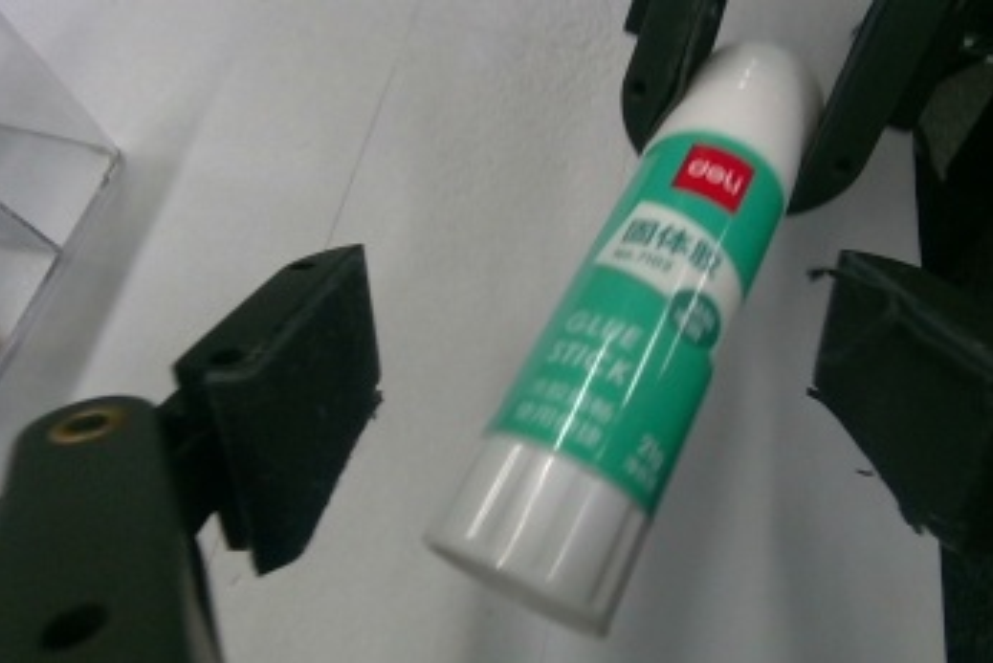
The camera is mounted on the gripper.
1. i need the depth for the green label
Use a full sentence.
In this image, the depth of the green label is roughly 8.0 centimetres.
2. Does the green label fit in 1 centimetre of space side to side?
Nope
